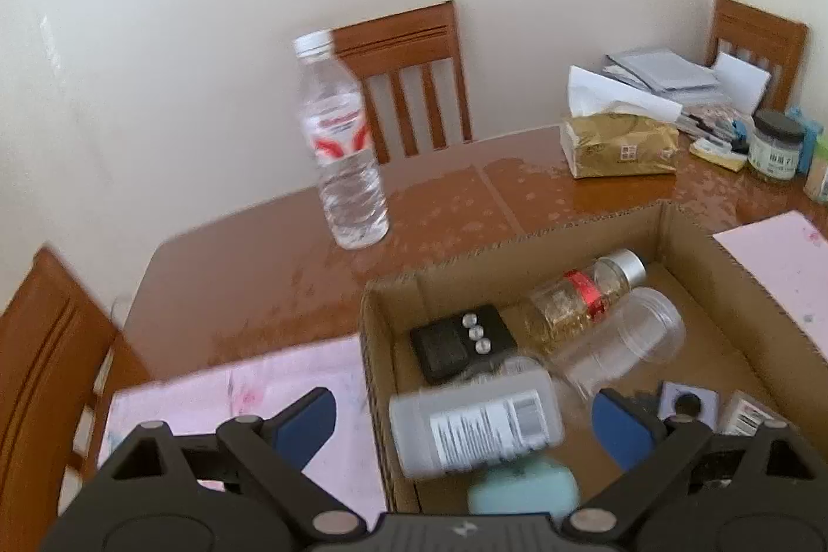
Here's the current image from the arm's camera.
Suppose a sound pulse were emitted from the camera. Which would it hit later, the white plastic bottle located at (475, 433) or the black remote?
the black remote

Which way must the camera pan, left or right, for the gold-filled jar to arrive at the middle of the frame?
right

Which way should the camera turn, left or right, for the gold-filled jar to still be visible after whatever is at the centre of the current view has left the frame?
right

